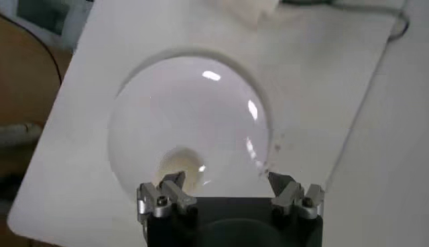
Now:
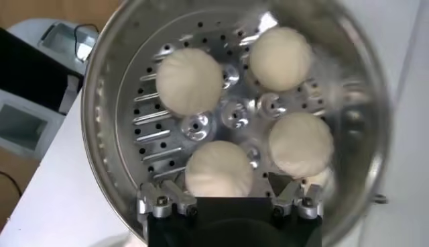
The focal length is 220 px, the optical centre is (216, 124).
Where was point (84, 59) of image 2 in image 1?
out of view
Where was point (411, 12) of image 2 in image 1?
out of view
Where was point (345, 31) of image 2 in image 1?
out of view
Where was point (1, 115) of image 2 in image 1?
out of view
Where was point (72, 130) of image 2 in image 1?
out of view
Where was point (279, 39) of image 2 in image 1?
out of view
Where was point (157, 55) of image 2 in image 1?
out of view
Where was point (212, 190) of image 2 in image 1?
out of view
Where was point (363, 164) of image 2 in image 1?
out of view
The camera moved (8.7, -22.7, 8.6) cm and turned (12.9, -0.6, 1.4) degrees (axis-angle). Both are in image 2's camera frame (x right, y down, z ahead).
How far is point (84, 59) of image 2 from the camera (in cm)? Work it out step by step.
In image 1: out of view, so can't triangulate
Depth ≈ 91.7 cm
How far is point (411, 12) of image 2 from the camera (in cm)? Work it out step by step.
In image 1: out of view, so can't triangulate
Depth ≈ 51.8 cm
